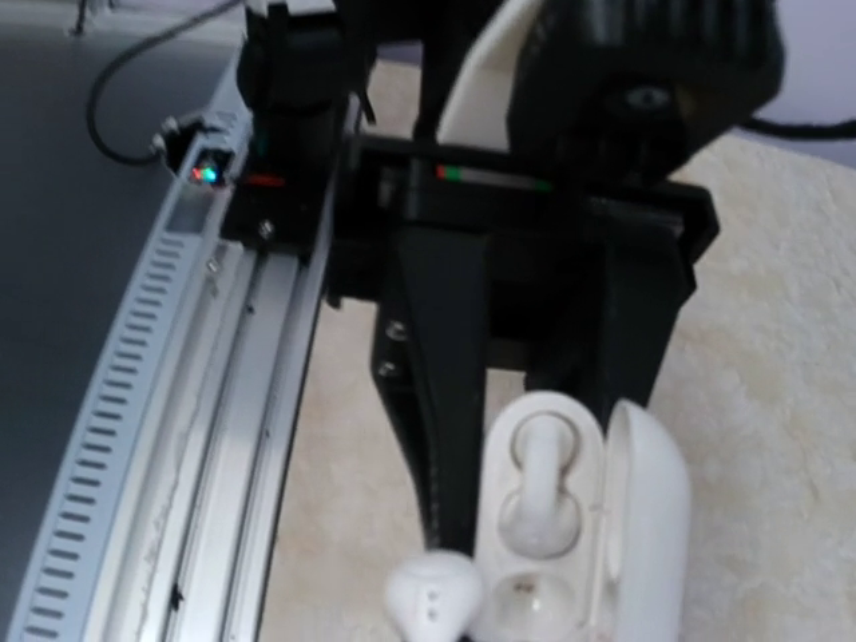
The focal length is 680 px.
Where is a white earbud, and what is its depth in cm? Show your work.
Pixel: (435, 591)
Opposite edges: (385, 596), (482, 596)
Apparent size = 482 − 385 = 97 px
True size ≈ 1.4 cm
Distance = focal length × true size ÷ apparent size = 680 × 1.4 ÷ 97 = 9.8 cm
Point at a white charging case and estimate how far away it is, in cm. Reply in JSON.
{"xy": [613, 589], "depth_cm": 11.0}
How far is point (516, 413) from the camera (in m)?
0.129
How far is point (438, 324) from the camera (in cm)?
14.2
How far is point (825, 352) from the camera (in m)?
0.518
